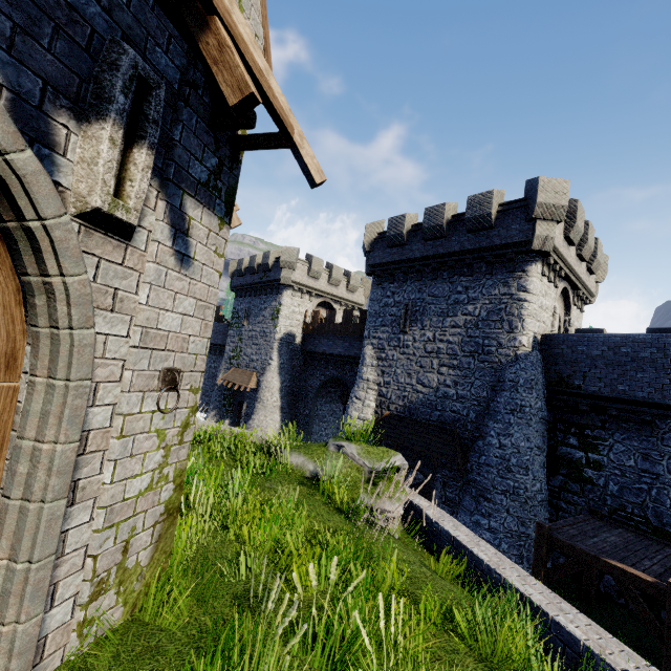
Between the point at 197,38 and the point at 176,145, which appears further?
the point at 176,145

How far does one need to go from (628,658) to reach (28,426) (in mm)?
6017

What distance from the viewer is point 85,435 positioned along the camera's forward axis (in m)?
2.54

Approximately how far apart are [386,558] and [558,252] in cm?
1638

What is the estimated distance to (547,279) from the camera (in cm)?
1631

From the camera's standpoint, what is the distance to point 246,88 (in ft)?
7.36

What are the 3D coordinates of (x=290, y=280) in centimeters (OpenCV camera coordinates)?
(-392, -484, 2948)

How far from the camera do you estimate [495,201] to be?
16188mm

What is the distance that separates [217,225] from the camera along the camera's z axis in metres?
3.61

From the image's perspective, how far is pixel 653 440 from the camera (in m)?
12.5

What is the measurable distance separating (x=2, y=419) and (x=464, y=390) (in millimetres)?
16881

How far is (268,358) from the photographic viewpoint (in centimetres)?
2975

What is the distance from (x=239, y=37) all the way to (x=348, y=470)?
23.7ft

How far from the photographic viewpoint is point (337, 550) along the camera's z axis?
4496 mm

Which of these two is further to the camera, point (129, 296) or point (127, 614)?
point (127, 614)

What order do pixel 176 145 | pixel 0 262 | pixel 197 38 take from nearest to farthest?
pixel 0 262
pixel 197 38
pixel 176 145

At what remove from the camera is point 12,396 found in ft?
6.92

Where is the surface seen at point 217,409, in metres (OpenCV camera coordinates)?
(-12.16, 7.62, 34.59)

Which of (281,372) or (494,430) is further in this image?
(281,372)

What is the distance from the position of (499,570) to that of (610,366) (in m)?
12.3

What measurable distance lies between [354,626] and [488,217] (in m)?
17.1

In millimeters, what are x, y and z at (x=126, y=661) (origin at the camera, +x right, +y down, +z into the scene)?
(-1663, 2589, 2668)

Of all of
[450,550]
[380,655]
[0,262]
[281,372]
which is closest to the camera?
[0,262]
